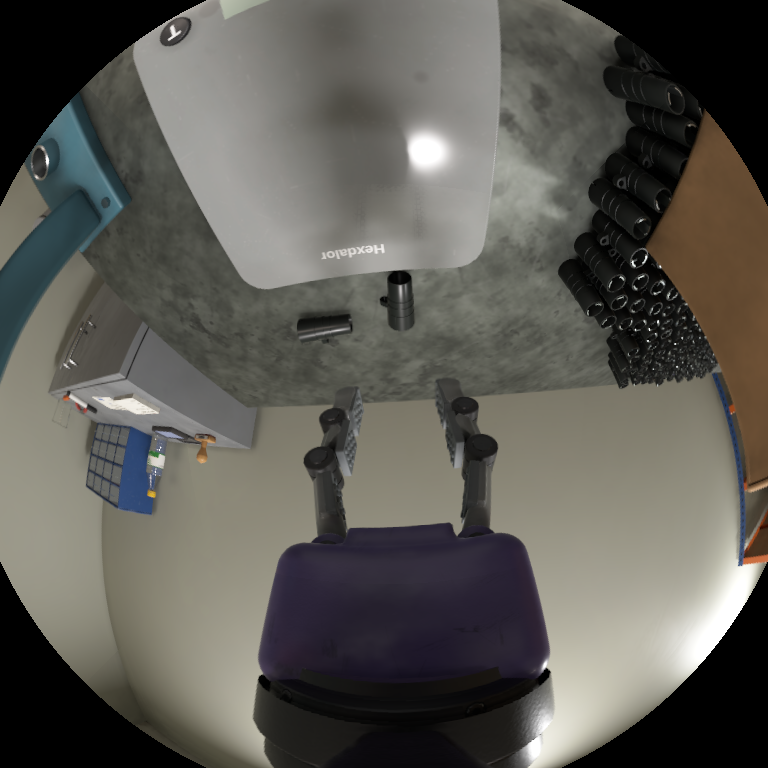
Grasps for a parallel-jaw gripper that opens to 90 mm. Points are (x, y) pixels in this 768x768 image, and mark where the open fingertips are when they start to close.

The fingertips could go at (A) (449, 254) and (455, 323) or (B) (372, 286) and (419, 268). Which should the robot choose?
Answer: B

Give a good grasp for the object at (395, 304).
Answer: [[366, 299], [426, 295]]

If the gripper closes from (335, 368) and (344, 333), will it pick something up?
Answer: No

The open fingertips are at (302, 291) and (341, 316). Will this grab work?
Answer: No

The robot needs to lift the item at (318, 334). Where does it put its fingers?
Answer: [[295, 328], [362, 320]]

